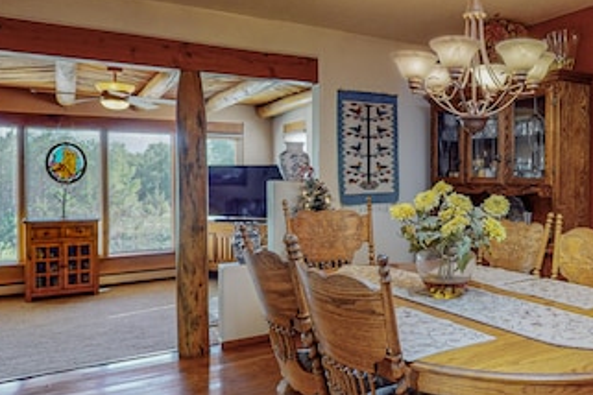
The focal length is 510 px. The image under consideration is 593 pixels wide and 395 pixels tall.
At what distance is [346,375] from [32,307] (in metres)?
5.63

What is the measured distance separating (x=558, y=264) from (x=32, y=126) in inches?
253

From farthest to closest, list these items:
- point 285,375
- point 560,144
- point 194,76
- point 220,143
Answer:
point 220,143 > point 194,76 > point 560,144 > point 285,375

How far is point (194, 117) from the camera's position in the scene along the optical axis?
3968 mm

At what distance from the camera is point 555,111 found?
10.8ft

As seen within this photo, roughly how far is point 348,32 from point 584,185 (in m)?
2.33

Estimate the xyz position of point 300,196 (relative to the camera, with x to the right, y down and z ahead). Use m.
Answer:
(0.06, -0.01, 4.05)

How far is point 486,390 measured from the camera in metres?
1.36

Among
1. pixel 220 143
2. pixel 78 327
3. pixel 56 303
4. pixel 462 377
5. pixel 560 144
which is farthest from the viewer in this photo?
pixel 220 143

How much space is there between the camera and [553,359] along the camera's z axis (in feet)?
4.65

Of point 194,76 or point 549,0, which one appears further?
point 194,76

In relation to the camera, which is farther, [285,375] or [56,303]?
[56,303]

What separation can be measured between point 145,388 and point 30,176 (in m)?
4.38

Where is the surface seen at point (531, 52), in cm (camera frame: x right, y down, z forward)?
(99, -61, 200)

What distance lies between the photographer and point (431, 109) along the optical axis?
4.57 meters

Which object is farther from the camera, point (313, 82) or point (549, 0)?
point (313, 82)

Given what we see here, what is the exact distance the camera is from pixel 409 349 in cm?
157

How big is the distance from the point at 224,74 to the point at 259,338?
2079 mm

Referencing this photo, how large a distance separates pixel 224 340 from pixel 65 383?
104cm

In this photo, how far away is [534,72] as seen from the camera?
82.1 inches

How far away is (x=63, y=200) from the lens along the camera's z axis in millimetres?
7104

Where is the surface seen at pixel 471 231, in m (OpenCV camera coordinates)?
(0.75, 0.14, 2.09)

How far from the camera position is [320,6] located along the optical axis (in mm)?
3745
